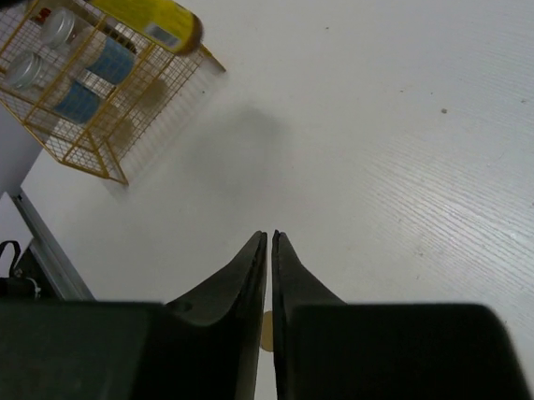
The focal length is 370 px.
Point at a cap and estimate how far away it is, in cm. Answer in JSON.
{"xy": [22, 71], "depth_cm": 49.4}
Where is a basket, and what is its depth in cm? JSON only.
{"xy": [146, 90], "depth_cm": 63.5}
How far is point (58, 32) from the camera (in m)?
0.478
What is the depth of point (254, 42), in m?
0.561
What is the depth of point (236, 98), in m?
0.549
